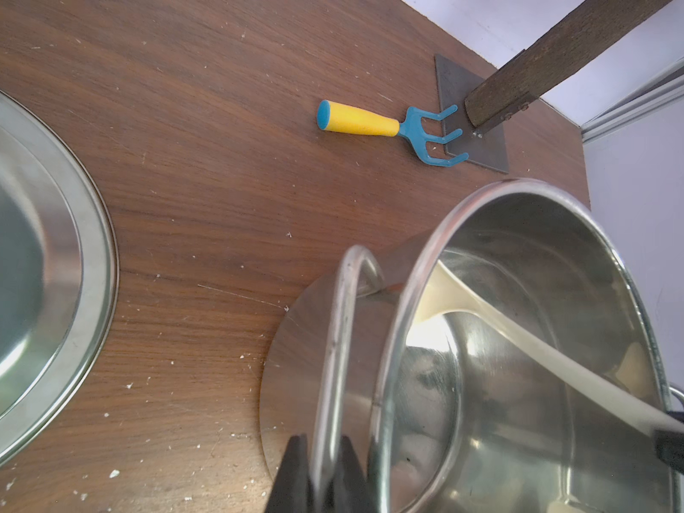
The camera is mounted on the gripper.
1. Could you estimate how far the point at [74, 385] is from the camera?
About 17.3 centimetres from the camera.
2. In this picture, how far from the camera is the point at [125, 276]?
Depth: 20.5 centimetres.
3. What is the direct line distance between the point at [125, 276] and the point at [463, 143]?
Straight line: 46.1 centimetres.
